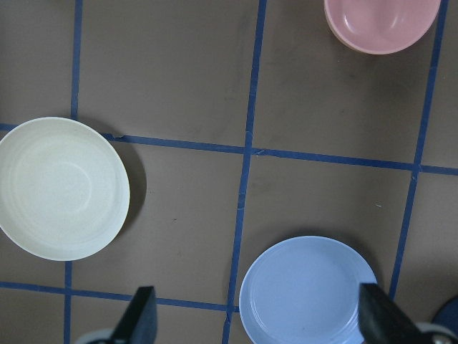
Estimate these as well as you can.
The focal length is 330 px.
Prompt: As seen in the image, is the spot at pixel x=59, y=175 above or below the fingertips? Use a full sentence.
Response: The spot at pixel x=59, y=175 appears above the fingertips in the image.

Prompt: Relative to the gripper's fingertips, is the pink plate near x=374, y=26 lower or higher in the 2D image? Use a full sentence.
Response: In the 2D image, the pink plate near x=374, y=26 appears higher than the gripper's fingertips.

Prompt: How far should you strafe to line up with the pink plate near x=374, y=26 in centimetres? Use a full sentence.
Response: I need to move sideways to line up with the pink plate near x=374, y=26, and the move is 17.5 cm to the right.

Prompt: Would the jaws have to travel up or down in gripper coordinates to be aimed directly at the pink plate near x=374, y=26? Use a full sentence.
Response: For pointing at the pink plate near x=374, y=26, the required vertical shift in the gripper's frame is up.

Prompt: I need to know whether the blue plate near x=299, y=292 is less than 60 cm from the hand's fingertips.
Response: Yes.

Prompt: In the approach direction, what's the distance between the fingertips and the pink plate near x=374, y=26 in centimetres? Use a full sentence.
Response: Projected onto the approach axis, the distance from the fingertips to the pink plate near x=374, y=26 comes to 29.9 cm.

